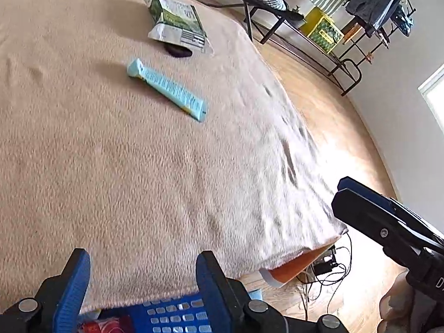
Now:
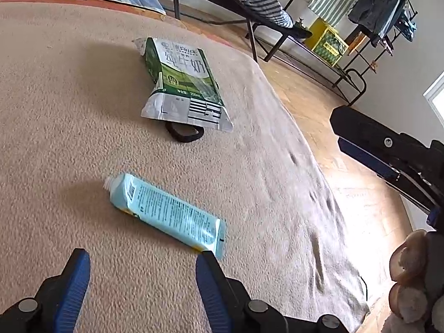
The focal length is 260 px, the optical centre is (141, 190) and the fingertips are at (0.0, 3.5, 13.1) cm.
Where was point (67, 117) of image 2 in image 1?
[97, 32]
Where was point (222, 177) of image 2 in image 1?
[205, 81]
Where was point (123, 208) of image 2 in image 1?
[135, 75]
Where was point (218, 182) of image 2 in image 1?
[202, 82]
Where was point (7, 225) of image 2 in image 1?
[57, 75]
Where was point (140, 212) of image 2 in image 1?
[147, 78]
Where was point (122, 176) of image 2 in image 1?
[134, 60]
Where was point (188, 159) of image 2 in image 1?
[180, 65]
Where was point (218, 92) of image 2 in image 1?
[203, 30]
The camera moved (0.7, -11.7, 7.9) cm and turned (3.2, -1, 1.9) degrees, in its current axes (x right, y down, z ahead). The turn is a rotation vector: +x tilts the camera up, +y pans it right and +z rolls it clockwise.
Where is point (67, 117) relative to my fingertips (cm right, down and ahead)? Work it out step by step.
Match in image 1: (97, 32)
Lens distortion: too large to triangulate
Depth by eye ~ 21.1 cm
Right of the camera ~ -6.4 cm
Down from the camera ~ -6.2 cm
From the fingertips = (right, down, depth) - fingertips = (-6.4, -6.2, 21.1) - (0.0, 3.5, 13.1) = (-6.4, -9.7, 8.0) cm
If I closed now, would that point be between the fingertips? no
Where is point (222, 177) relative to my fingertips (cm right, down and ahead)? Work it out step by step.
Match in image 1: (205, 81)
Lens distortion: too large to triangulate
Depth by eye ~ 24.5 cm
Right of the camera ~ 7.9 cm
Down from the camera ~ -1.2 cm
From the fingertips = (right, down, depth) - fingertips = (7.9, -1.2, 24.5) - (0.0, 3.5, 13.1) = (7.9, -4.7, 11.4) cm
If I closed now, would that point be between the fingertips? no
